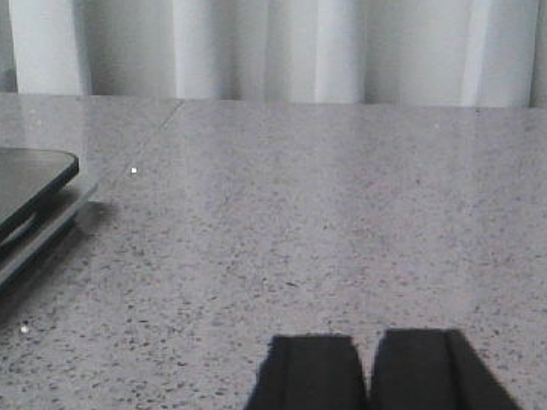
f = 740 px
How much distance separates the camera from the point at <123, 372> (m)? About 0.299m from the camera.
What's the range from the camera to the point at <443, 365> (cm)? Roughly 9.5cm from the viewpoint.
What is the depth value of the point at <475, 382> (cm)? 8.9cm or so.
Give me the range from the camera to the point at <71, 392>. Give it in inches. Approximately 11.4in.
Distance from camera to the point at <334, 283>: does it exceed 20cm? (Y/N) Y
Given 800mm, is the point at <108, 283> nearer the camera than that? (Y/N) Y
